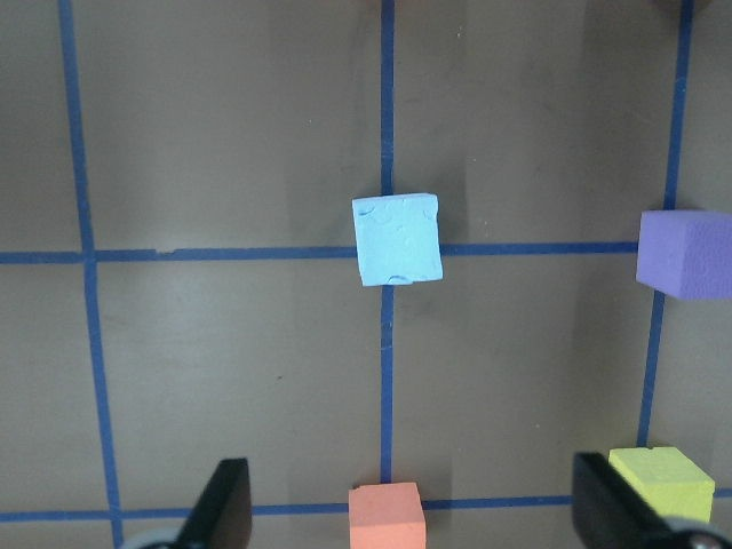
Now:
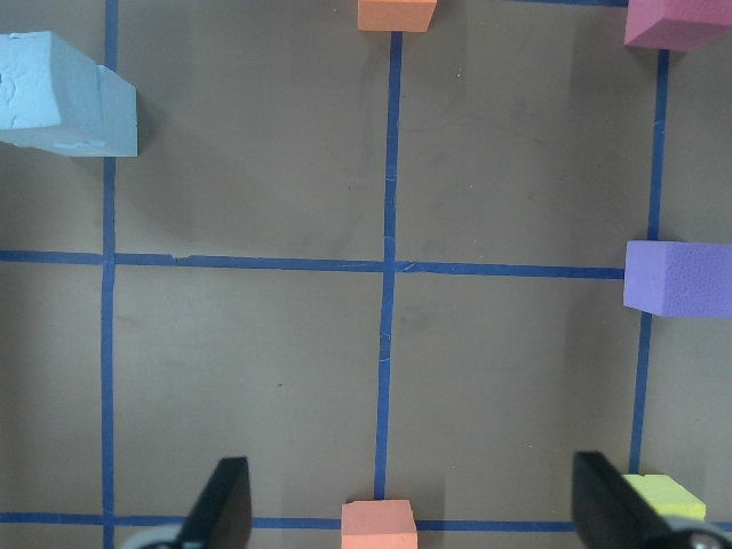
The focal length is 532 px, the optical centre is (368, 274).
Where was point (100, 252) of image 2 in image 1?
[78, 250]
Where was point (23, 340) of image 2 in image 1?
[8, 344]
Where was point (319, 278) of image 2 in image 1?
[314, 266]
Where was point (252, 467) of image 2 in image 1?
[254, 461]
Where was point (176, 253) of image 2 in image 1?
[160, 247]
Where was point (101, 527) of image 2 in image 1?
[109, 522]
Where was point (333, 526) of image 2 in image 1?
[341, 510]
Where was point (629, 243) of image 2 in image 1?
[644, 214]
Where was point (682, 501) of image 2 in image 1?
[691, 478]
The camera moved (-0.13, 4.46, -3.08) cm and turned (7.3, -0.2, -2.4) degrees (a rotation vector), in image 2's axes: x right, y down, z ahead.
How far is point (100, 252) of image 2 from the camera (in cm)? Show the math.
Same point in image 1: (78, 250)
Lens distortion: small
Without the rotation = (78, 250) rotated by (-7.3, 0.2, 2.4) degrees = (80, 306)
Parallax in y = 306 - 252 = 54 px
Pixels from centre = 306 - 274 = 32 px
Depth = (focal length · move down - pixels from centre · move ahead) / parallax = (532 · 4.46 - 32 · (-3.08)) / 54 = (2372.72 - (-98.56)) / 54 = 2471.28 / 54 = 45.8 cm
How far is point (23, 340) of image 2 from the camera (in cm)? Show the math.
Same point in image 1: (8, 344)
Lens distortion: small
Without the rotation = (8, 344) rotated by (-7.3, 0.2, 2.4) degrees = (-2, 399)
Parallax in y = 399 - 340 = 59 px
Pixels from centre = 399 - 274 = 125 px
Depth = (focal length · move down - pixels from centre · move ahead) / parallax = (532 · 4.46 - 125 · (-3.08)) / 59 = (2372.72 - (-385)) / 59 = 2757.72 / 59 = 46.7 cm
